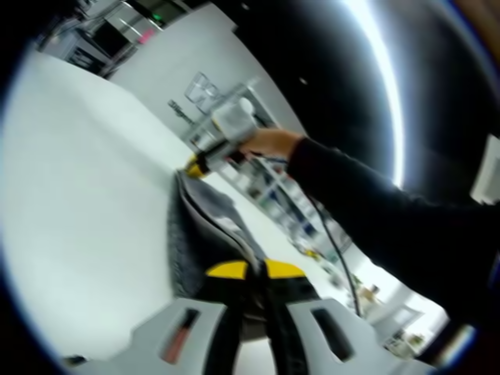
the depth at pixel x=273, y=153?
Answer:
The camera is separated from pixel x=273, y=153 by 0.32 metres.
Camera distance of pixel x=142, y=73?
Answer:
The distance between the lens and pixel x=142, y=73 is 1.66 metres.
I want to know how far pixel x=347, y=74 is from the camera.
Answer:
The depth at pixel x=347, y=74 is 1.71 metres.
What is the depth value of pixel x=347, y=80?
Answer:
Along the camera's viewing axis, pixel x=347, y=80 is 1.79 metres out.
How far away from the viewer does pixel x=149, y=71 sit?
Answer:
The depth at pixel x=149, y=71 is 1.71 metres.
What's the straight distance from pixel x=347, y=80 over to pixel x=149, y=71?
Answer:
Going straight from pixel x=347, y=80 to pixel x=149, y=71 covers 3.03 metres.
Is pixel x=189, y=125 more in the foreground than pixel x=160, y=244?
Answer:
No
